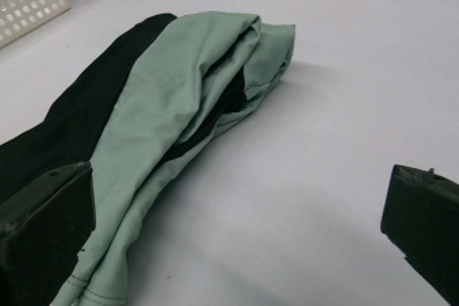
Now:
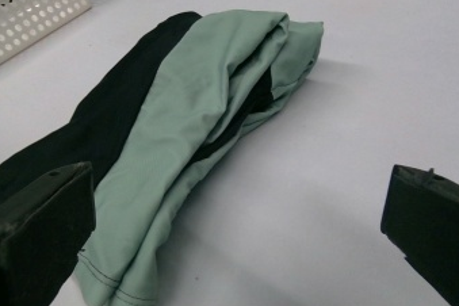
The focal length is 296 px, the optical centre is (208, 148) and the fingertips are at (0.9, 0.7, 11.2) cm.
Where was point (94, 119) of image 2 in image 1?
[66, 119]
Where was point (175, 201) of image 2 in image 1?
[146, 199]
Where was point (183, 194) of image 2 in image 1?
[154, 192]
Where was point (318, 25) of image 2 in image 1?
[290, 27]
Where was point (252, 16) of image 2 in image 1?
[225, 18]
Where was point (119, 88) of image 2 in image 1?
[93, 87]
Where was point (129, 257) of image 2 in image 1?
[98, 256]
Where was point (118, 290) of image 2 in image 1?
[86, 290]
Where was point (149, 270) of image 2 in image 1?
[119, 268]
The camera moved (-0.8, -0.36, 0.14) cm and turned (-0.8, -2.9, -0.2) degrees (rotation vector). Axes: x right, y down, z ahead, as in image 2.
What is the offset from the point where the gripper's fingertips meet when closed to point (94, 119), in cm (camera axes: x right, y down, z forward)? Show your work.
Same point in image 1: (66, 119)
Lens distortion: small
Corrected for the turn = (66, 119) rotated by (0.8, 2.9, 0.2) degrees = (84, 115)
Disparity in x = 84 − 94 = -10 px
Pixels from centre = 84 − 208 = -124 px
Depth = (focal length × move right − pixels from centre × move ahead) / disparity = (296 × (-0.8) − (-124) × 0.14) / (-10) = (-236.8 − (-17.36)) / (-10) = -219.44 / (-10) = 21.9 cm
Right of the camera = (x − centre x) × depth / focal length = (94 − 208) × 21.9 / 296 = -8.4 cm
Down from the camera = (y − centre y) × depth / focal length = (119 − 148) × 21.9 / 296 = -2.1 cm
Offset = (right, down, depth) − fingertips = (-8.4, -2.1, 21.9) − (0.9, 0.7, 11.2) = (-9.3, -2.8, 10.7) cm
Between the fingers? no
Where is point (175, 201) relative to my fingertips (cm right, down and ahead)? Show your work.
Same point in image 1: (146, 199)
Lens distortion: small
Corrected for the turn = (146, 199) rotated by (0.8, 2.9, 0.2) degrees = (161, 194)
Disparity in x = 161 − 175 = -14 px
Pixels from centre = 161 − 208 = -47 px
Depth = (focal length × move right − pixels from centre × move ahead) / disparity = (296 × (-0.8) − (-47) × 0.14) / (-14) = (-236.8 − (-6.58)) / (-14) = -230.22 / (-14) = 16.4 cm
Right of the camera = (x − centre x) × depth / focal length = (175 − 208) × 16.4 / 296 = -1.8 cm
Down from the camera = (y − centre y) × depth / focal length = (201 − 148) × 16.4 / 296 = 2.9 cm
Offset = (right, down, depth) − fingertips = (-1.8, 2.9, 16.4) − (0.9, 0.7, 11.2) = (-2.7, 2.2, 5.2) cm
Between the fingers? no
